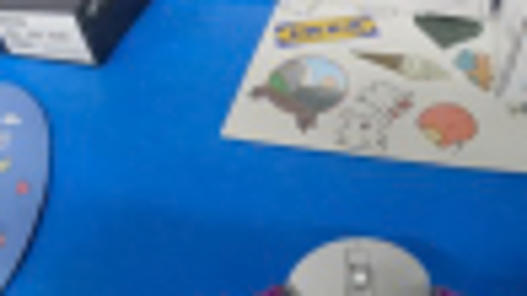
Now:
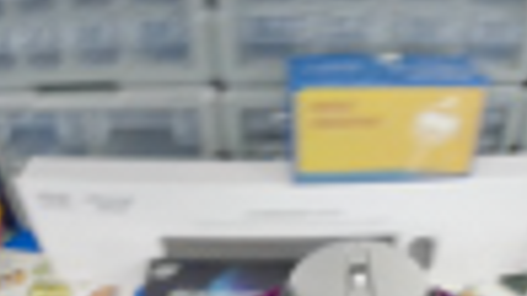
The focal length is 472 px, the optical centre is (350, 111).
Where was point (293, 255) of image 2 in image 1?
out of view
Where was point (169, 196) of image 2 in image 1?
out of view
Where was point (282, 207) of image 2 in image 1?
out of view
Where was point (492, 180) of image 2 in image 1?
out of view
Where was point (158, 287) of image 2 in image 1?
out of view
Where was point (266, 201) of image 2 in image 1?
out of view
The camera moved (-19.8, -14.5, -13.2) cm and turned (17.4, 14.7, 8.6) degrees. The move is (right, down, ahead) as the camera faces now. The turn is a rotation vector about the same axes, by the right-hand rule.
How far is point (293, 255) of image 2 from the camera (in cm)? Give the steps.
In image 1: out of view, so can't triangulate
Estimated depth ≈ 41.6 cm
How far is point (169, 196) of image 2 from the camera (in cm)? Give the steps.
In image 1: out of view, so can't triangulate
Estimated depth ≈ 37.5 cm
